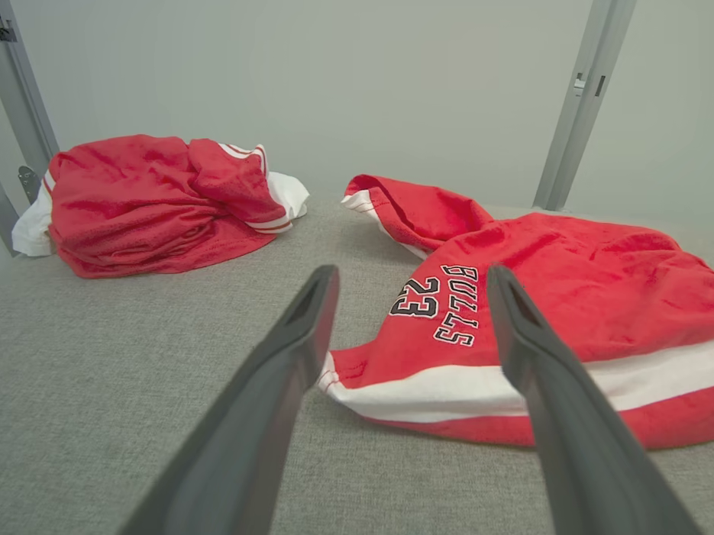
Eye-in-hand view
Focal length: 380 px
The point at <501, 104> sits 25.0 inches from the camera.
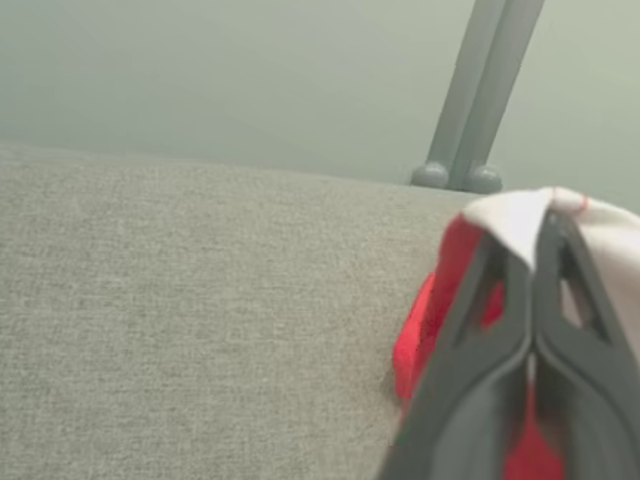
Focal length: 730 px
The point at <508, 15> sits 27.1 inches from the camera.
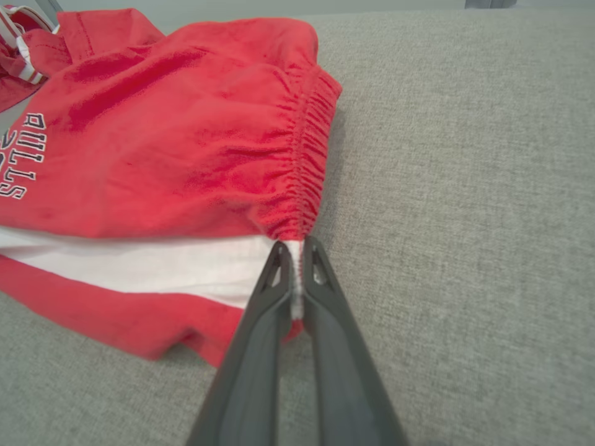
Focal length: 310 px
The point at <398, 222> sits 5.2 inches from the camera.
